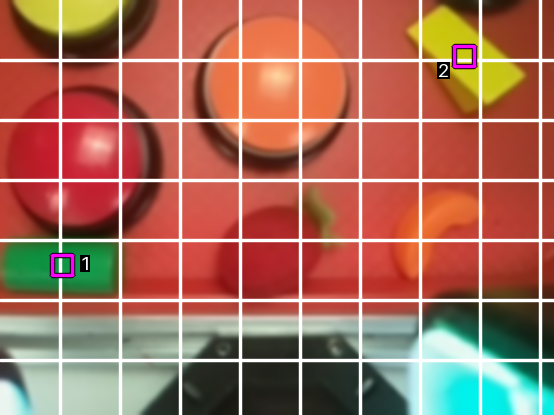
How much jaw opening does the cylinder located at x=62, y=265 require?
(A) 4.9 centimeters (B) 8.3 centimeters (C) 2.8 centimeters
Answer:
C
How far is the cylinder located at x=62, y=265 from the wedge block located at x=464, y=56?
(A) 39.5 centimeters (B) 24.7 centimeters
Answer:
B
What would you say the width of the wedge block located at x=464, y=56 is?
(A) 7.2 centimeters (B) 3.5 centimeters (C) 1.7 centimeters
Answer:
B
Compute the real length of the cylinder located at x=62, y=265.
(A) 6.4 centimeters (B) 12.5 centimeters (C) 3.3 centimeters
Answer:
A
